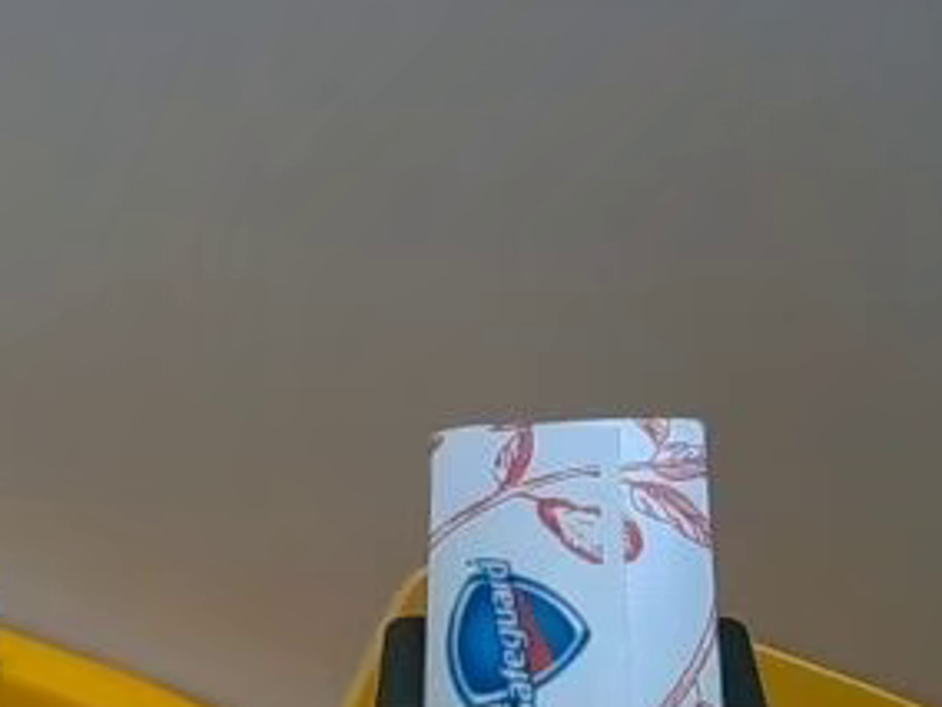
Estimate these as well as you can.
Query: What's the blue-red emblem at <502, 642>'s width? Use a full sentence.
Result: The true width of the blue-red emblem at <502, 642> is 0.014 m.
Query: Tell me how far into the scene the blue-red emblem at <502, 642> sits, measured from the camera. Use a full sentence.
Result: The distance between the lens and the blue-red emblem at <502, 642> is 0.150 m.
